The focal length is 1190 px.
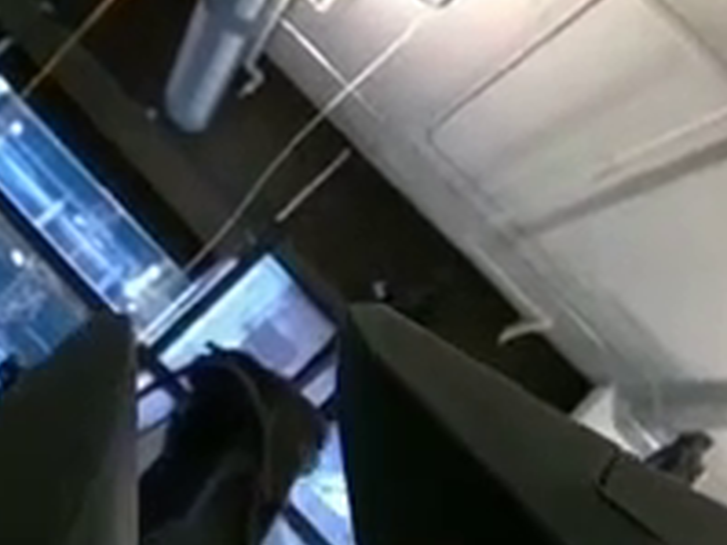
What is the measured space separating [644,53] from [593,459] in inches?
145.86

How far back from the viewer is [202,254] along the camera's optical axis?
203.11 inches

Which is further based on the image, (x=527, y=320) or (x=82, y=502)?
(x=527, y=320)

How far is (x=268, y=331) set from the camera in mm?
5273

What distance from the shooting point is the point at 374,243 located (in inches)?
212.61

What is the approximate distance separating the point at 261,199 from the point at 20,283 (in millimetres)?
1124

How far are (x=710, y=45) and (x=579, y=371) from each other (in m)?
2.40

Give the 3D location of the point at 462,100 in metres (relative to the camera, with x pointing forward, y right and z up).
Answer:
(4.559, 0.351, 0.647)

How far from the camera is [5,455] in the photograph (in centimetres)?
7.3

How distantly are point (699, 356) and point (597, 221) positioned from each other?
68.1cm

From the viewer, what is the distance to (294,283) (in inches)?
209.46

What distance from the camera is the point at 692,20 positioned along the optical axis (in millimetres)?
3407

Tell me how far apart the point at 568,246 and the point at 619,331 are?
0.47 metres

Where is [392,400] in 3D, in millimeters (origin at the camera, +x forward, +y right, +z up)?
(93, 2, -9)

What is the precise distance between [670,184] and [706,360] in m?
0.98

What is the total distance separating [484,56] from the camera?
166.31 inches

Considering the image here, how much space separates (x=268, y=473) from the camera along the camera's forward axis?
68.0 centimetres

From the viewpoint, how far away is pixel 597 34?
372.3 cm

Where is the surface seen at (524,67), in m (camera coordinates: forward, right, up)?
(4.121, 0.522, 0.693)
